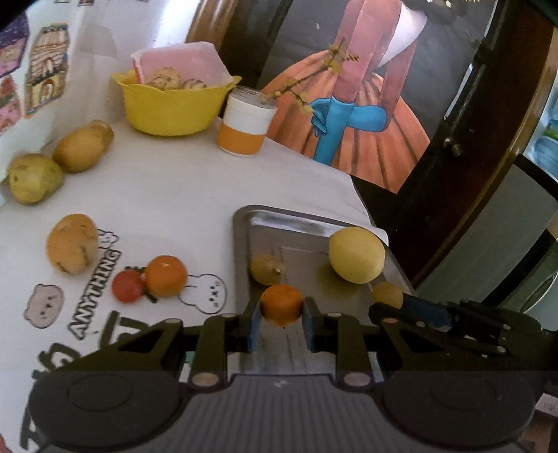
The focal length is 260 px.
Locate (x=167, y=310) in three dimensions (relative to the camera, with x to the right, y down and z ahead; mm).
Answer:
(-82, 51, 172)

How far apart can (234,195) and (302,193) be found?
11.6 centimetres

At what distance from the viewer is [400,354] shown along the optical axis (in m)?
0.07

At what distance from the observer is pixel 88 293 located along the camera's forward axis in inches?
5.90

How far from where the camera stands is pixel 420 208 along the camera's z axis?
2.899 feet

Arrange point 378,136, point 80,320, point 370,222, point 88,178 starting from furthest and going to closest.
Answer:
point 378,136, point 370,222, point 88,178, point 80,320

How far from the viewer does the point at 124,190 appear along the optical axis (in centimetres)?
24.7

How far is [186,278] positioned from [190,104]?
269 millimetres

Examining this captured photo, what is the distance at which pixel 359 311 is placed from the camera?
24.0 centimetres

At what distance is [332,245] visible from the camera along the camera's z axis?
0.844 feet

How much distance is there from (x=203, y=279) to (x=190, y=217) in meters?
0.08

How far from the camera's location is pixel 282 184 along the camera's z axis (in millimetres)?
388

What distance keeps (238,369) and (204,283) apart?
78mm

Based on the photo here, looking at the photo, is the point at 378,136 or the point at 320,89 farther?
the point at 378,136

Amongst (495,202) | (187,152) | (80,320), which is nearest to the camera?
(80,320)

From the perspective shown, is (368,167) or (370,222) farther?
(368,167)

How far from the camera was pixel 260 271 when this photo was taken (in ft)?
0.69

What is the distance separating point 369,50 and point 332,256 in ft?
2.19

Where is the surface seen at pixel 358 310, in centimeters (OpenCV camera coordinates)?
(7.7, 6.8, 24.0)

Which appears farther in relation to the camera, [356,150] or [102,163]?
[356,150]

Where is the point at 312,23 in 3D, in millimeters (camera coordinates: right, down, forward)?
(87, -592, 511)

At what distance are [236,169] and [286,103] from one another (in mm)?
430

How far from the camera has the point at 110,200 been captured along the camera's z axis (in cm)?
22.8
